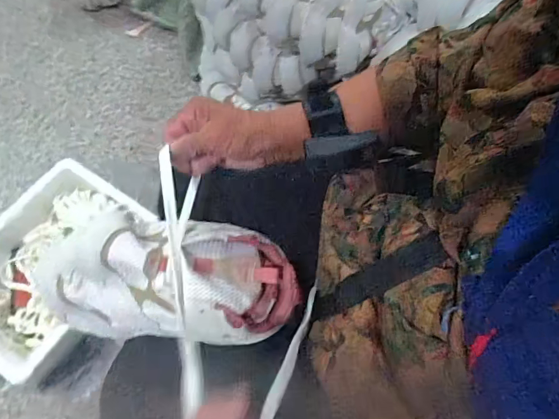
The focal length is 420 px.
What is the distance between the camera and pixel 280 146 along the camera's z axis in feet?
1.320

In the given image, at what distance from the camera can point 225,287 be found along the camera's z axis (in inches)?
15.91

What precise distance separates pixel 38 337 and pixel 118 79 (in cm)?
65.8

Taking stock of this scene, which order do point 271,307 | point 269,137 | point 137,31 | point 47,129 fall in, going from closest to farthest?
point 269,137 < point 271,307 < point 47,129 < point 137,31

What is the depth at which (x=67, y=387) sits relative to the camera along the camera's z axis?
754 mm

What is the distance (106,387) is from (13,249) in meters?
0.512

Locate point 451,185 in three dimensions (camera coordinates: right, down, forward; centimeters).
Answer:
(11.2, -1.5, 27.0)

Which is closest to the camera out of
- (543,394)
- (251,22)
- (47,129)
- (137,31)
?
(543,394)

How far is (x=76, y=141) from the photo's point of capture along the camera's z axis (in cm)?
101.9

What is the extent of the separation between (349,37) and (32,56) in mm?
921

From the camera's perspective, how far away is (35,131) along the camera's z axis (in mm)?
1055

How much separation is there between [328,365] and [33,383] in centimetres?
55.8

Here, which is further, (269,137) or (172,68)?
(172,68)

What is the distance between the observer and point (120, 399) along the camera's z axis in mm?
432

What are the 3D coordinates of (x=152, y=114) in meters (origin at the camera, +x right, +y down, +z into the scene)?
(-0.309, -0.232, 1.045)

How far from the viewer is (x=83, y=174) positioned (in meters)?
0.819

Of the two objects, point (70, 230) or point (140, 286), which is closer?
point (140, 286)

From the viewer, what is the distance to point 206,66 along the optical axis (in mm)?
982

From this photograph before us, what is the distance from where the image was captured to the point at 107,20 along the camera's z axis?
1.204 metres

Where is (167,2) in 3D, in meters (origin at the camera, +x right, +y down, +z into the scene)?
(-0.299, -0.554, 1.139)

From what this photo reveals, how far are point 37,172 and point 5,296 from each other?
333 millimetres

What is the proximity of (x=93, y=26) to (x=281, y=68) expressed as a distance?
2.467 ft

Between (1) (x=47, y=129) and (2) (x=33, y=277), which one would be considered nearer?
(2) (x=33, y=277)
